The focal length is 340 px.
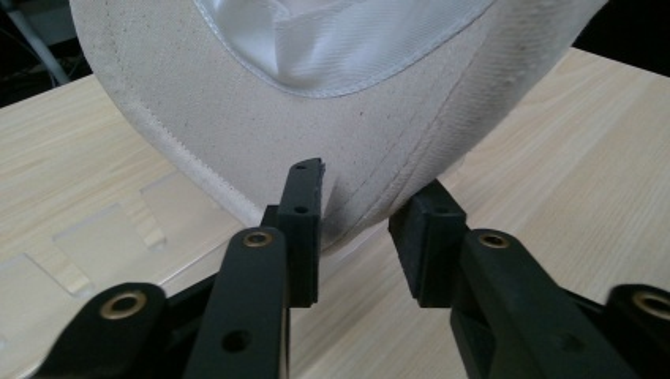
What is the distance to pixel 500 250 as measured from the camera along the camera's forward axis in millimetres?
71

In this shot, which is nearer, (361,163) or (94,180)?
(361,163)

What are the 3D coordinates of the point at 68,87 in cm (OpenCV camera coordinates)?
(-27.1, -10.4, 34.5)

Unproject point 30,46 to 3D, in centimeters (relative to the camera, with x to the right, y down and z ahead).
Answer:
(-101.8, -48.0, 114.1)

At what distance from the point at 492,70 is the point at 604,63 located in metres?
0.375

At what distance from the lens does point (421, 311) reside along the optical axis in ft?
0.614

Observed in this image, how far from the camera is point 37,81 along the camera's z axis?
1391mm

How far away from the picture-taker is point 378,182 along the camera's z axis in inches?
3.64

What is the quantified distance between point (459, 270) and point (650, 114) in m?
0.323

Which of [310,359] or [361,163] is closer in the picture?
[361,163]

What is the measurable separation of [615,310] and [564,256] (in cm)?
17.0

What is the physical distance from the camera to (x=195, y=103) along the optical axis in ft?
0.522

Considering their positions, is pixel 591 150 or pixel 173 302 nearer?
pixel 173 302

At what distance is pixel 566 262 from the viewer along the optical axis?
0.659 feet

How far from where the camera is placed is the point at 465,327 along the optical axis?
0.075m

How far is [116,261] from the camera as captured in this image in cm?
17.6

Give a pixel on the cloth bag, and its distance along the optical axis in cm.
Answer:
(316, 101), 13.3 cm

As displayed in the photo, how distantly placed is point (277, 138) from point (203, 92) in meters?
0.044
